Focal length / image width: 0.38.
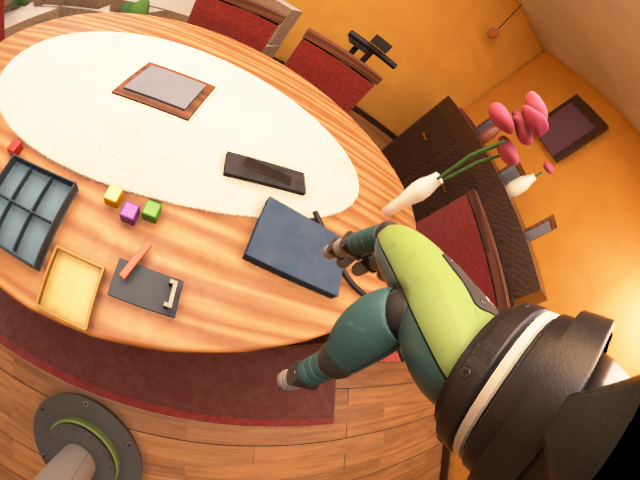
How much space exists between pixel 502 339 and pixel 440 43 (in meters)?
3.25

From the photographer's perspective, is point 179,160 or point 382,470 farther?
point 382,470

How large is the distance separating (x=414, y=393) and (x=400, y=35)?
3.50 meters

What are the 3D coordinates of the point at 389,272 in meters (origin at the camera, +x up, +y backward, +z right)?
(-0.015, -0.107, 0.032)

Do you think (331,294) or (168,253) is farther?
(331,294)

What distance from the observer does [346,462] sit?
103.6 centimetres

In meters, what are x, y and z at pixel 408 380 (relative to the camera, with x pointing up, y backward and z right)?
(-1.072, -1.574, 0.675)

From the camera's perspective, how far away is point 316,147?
0.77 m

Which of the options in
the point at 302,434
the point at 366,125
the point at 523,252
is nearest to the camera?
the point at 302,434

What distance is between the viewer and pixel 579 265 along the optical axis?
3.736ft

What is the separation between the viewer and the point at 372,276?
26.78 inches

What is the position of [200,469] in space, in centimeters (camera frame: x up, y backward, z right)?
(-103.7, -66.2, -54.0)

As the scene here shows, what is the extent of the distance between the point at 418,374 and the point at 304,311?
461mm

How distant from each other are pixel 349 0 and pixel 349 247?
292.2 centimetres

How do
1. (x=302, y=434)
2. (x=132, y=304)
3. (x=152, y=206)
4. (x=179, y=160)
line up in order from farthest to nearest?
(x=302, y=434) > (x=179, y=160) > (x=152, y=206) > (x=132, y=304)

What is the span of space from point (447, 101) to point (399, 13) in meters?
1.14

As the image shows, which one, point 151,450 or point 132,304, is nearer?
point 132,304

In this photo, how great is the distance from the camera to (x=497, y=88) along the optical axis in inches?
85.81

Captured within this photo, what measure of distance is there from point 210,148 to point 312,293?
0.42m

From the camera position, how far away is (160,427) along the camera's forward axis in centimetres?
67.4

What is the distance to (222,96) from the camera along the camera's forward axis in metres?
0.62

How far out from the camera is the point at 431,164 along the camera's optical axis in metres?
1.98

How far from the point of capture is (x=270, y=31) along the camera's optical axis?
0.87 m
